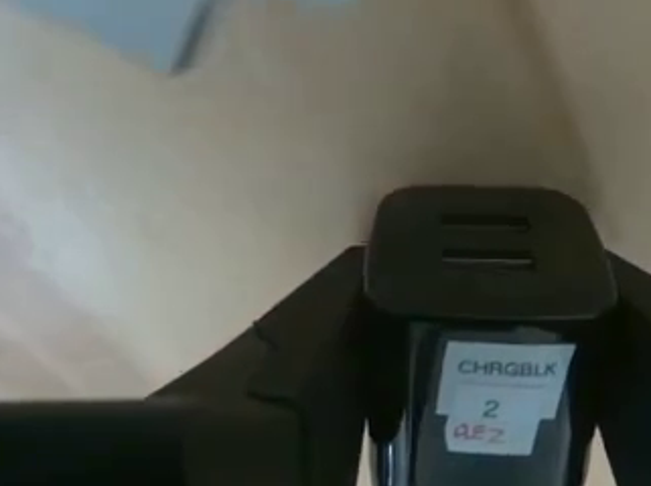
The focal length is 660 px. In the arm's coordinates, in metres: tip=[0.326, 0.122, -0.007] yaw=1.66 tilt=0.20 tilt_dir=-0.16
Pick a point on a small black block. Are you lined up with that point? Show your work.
Small black block: pixel (491, 276)
Where the gripper would land: (474, 268)
Gap right in the picture ≈ 0.001 m
Gap up in the picture ≈ 0.016 m
Picture right, in the arm's axes = (cos(yaw), sin(yaw)) = (cos(1.66), sin(1.66)) = (-0.089, 0.996)
Picture up, in the arm's axes = (-sin(yaw), cos(yaw)) = (-0.996, -0.089)
Move = gap right × picture right + gap up × picture up = 0.001 × (-0.089, 0.996) + 0.016 × (-0.996, -0.089) = (-0.016, 0.000) m
Goal = tip + move = (0.326, 0.122) + (-0.016, 0.000) = (0.310, 0.122) m
Distance to move = √((-0.016)² + 0.000²) = 0.016 m
Lined up (within 0.02 m)? 0.016 < 0.02, so yes
